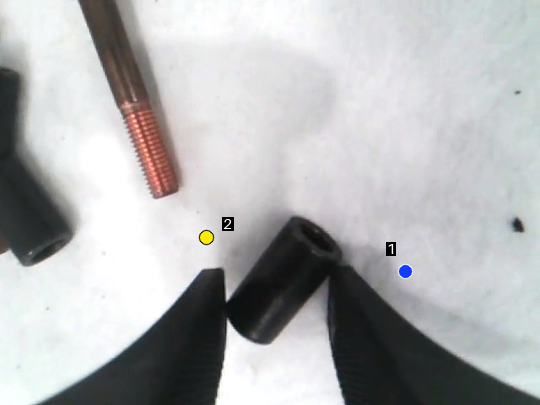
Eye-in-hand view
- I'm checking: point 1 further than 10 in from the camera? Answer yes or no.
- no
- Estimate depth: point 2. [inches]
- 5.3 in
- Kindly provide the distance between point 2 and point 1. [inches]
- 2.4 in
